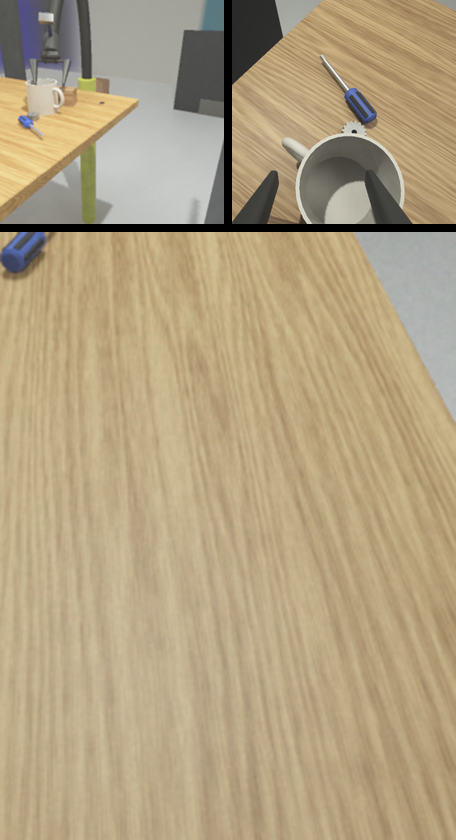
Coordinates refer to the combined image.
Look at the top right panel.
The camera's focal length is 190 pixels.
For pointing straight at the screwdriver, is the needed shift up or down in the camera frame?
Up
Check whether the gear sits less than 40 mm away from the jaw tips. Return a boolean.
False
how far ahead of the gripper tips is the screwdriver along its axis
123 mm
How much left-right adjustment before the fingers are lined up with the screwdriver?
45 mm to the right
